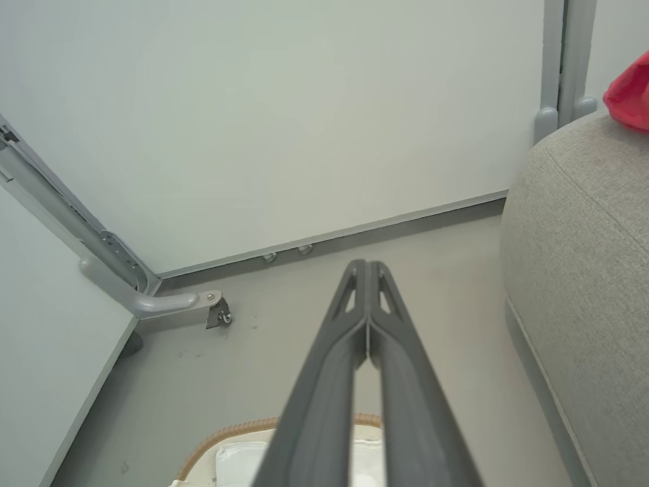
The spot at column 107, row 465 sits 636 millimetres from the camera.
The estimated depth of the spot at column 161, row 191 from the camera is 743 millimetres.
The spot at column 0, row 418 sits 520 millimetres from the camera.
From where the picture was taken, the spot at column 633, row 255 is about 216 millimetres away.
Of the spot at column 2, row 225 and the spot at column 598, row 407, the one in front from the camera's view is the spot at column 598, row 407.
